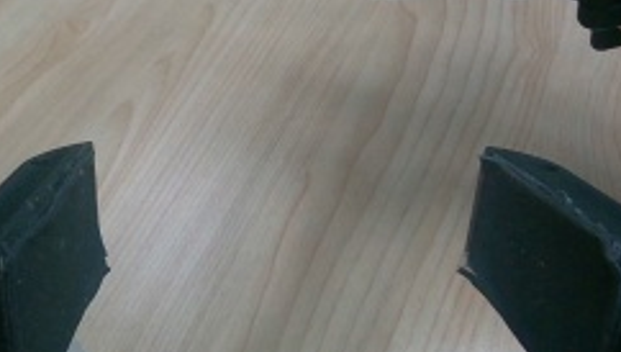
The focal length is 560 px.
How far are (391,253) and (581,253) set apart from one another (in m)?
0.15

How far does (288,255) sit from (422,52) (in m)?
0.14

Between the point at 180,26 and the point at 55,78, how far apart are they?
73mm

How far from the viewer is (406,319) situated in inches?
8.25

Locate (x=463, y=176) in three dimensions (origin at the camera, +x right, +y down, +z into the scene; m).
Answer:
(0.065, 0.000, 0.252)

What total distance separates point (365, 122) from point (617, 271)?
195mm

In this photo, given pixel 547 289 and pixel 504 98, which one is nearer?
pixel 547 289

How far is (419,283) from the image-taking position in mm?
219

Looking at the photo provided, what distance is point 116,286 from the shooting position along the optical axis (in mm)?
204

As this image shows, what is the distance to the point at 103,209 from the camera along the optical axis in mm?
223

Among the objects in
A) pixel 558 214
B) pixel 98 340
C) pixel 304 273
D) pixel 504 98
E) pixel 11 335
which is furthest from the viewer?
pixel 504 98

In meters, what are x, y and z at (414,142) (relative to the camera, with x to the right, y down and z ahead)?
(0.046, -0.015, 0.260)

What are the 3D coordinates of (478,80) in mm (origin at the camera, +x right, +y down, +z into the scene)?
(82, -47, 289)

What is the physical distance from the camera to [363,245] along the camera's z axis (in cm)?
22.6

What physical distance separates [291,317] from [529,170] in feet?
0.42

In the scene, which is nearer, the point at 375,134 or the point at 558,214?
the point at 558,214

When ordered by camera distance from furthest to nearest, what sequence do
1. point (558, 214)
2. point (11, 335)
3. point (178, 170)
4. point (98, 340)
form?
point (178, 170)
point (98, 340)
point (558, 214)
point (11, 335)

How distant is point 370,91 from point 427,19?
6.7 centimetres

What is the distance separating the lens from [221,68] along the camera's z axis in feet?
0.91

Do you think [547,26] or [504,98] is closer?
[504,98]

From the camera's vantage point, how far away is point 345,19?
1.016 feet

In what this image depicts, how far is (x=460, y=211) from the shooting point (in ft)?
0.79

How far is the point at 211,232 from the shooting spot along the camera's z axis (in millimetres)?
223
